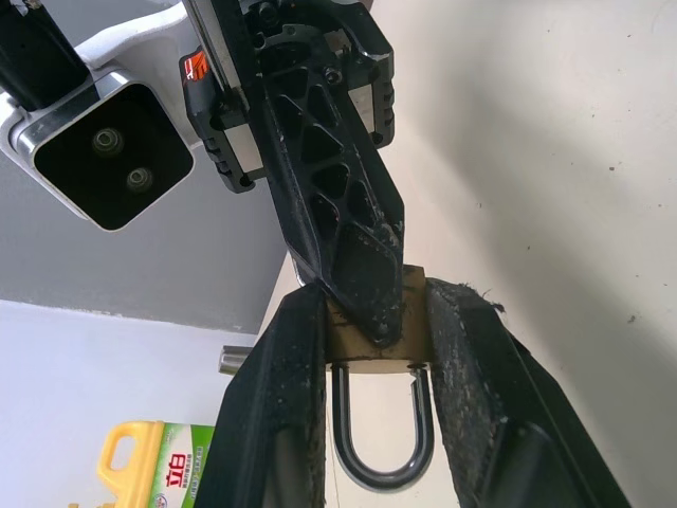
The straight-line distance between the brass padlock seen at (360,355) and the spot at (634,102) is 13 cm.
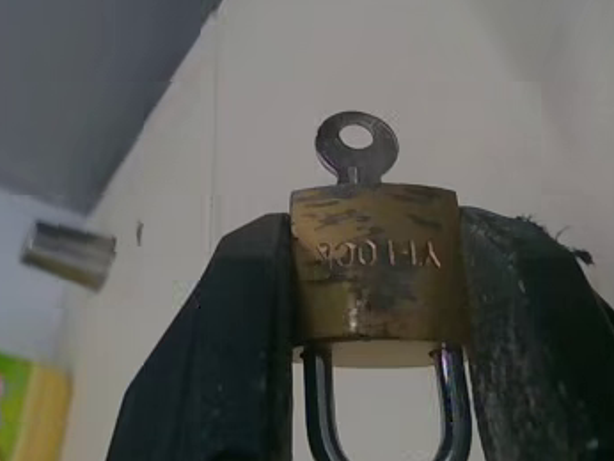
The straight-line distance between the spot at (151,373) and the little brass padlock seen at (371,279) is 3 cm.
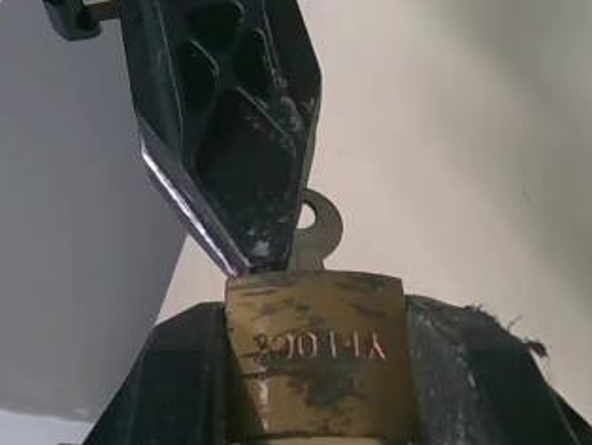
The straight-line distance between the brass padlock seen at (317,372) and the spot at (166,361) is 2 cm.
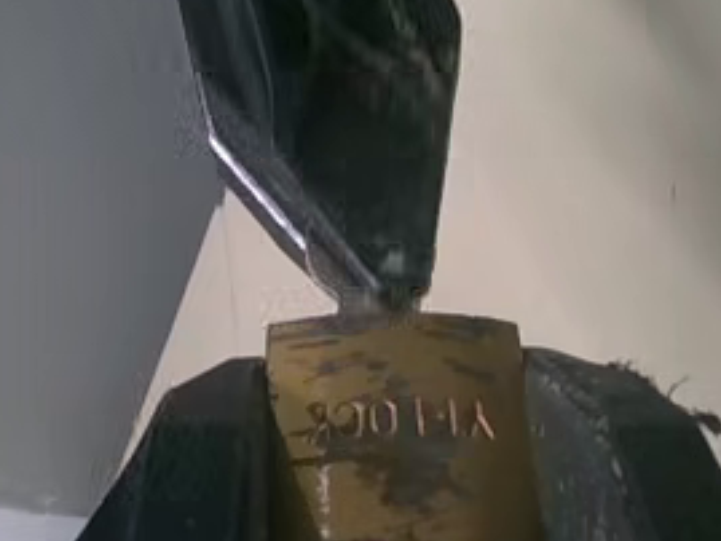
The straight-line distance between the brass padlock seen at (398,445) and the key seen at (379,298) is 2 cm.
